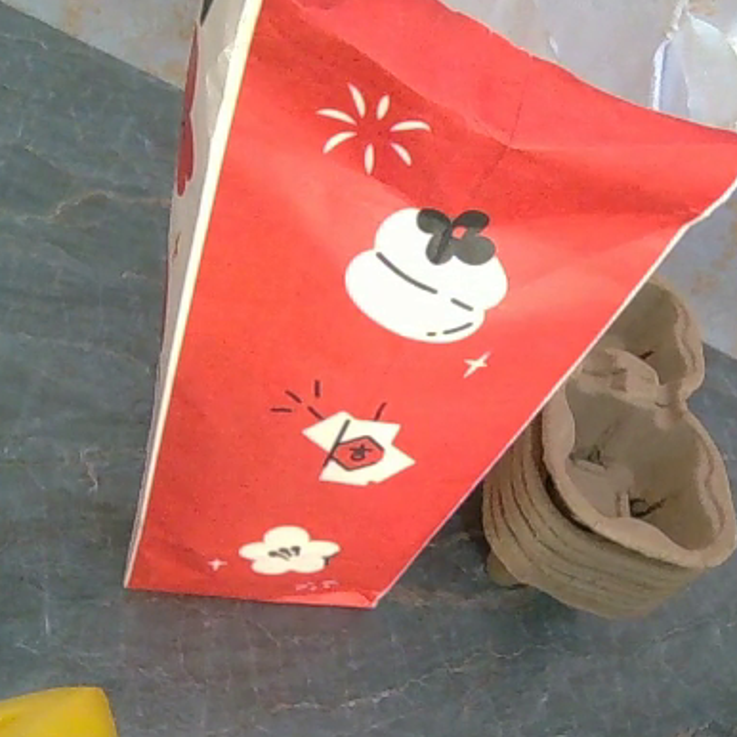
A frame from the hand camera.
(1) Please indicate whether the red printed paper bag at pixel (419, 218) is to the right or left of the gripper jaws in the image.
Solution: Left.
(2) down or up in the image to keep the gripper away from the red printed paper bag at pixel (419, 218)?
Solution: Down.
(3) fingertips past the red printed paper bag at pixel (419, 218) after moving the gripper 11 inches forward? Yes or no?
Solution: Yes.
